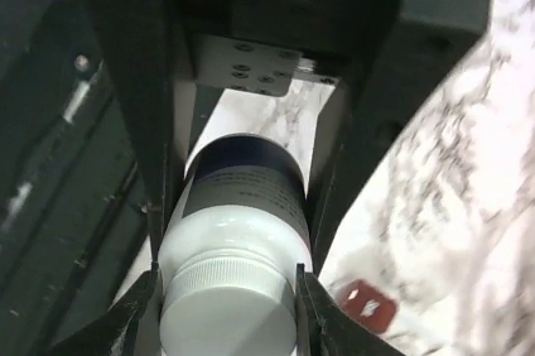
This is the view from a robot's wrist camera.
| TCP to the white pill bottle along tool axis (centimetres) | 0.7 |
| lateral correction for the marble | right |
| the marble along-axis distance ahead of gripper (centimetres) | 18.4 |
